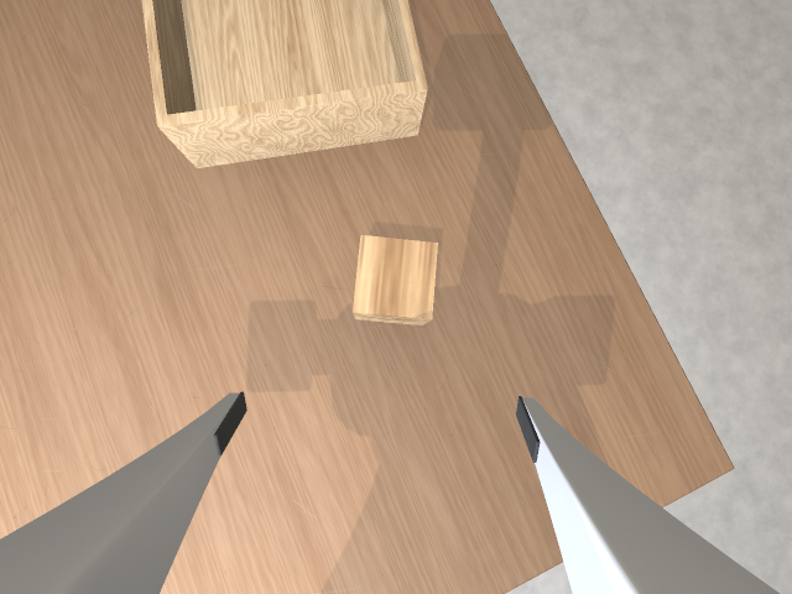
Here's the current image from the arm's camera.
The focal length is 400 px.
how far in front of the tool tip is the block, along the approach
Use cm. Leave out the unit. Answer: 8.6
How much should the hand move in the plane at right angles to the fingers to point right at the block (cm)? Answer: right by 0.3; up by 1.5
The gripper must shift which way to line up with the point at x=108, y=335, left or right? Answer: left
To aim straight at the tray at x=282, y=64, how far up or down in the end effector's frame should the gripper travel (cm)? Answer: up by 13.2
